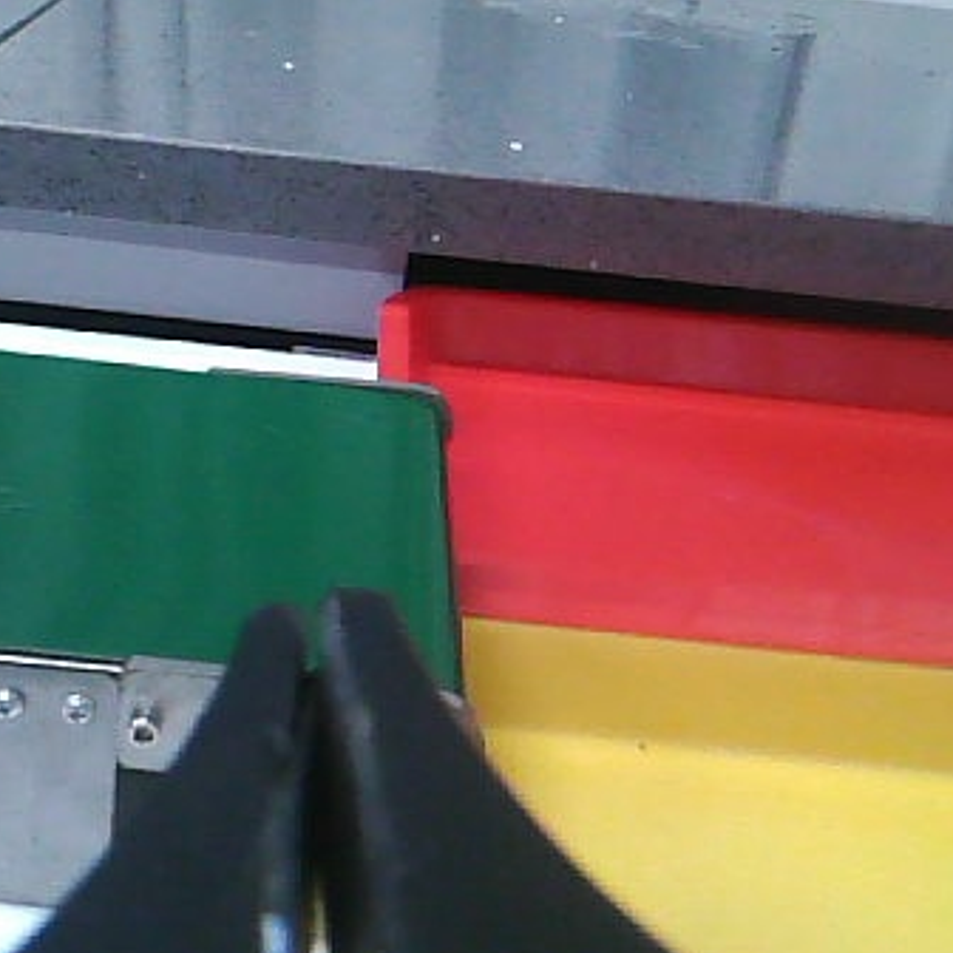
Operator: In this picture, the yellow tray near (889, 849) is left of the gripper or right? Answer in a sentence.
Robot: Relative to my fingers, the yellow tray near (889, 849) is on my right.
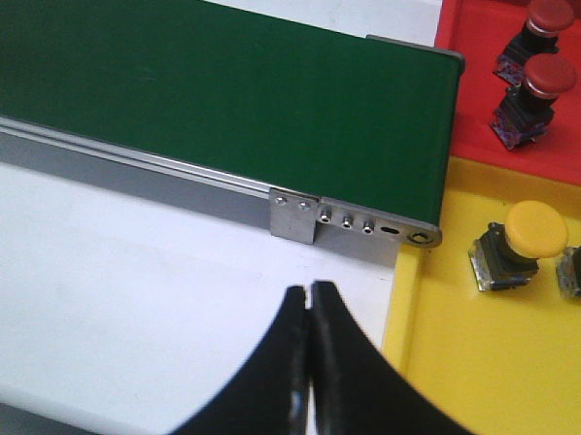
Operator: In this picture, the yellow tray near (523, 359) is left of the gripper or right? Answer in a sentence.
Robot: Relative to my fingers, the yellow tray near (523, 359) is on my right.
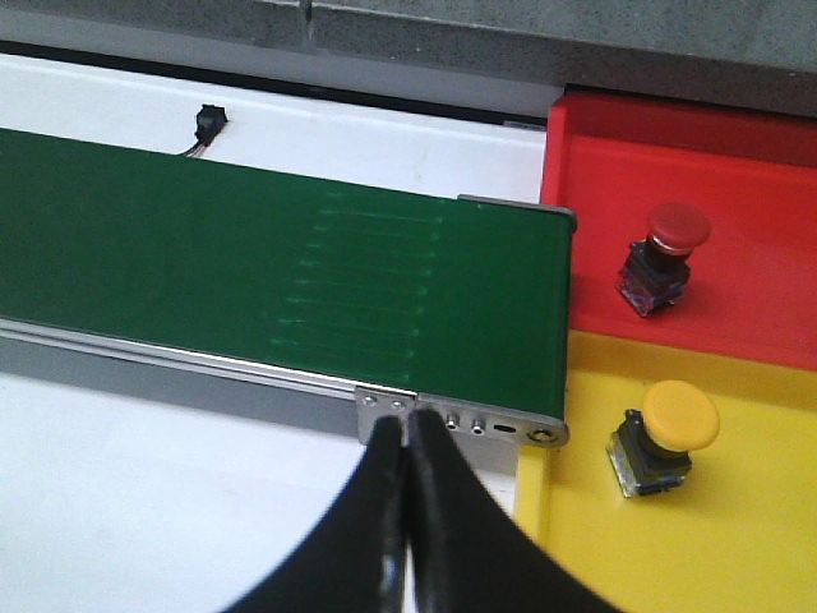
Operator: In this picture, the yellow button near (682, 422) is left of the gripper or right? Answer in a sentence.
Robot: Relative to my fingers, the yellow button near (682, 422) is on my right.
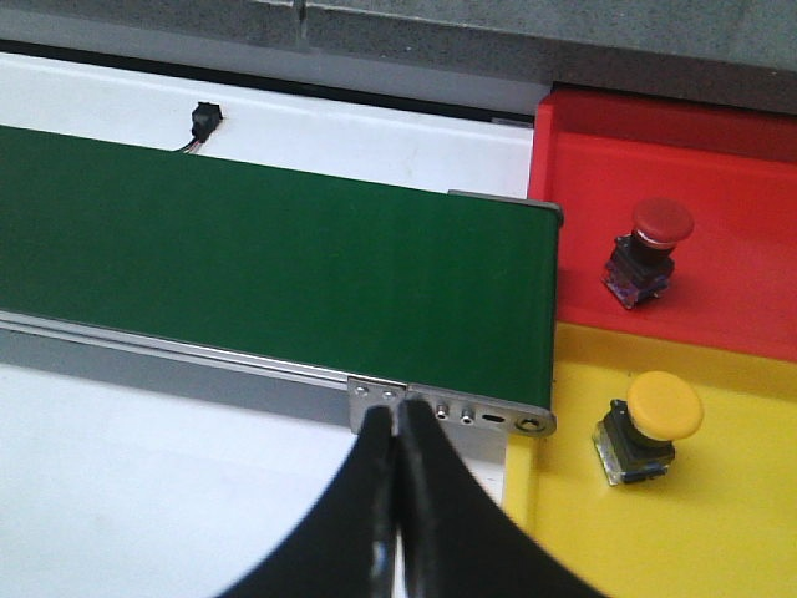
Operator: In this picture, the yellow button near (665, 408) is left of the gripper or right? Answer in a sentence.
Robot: Relative to my fingers, the yellow button near (665, 408) is on my right.
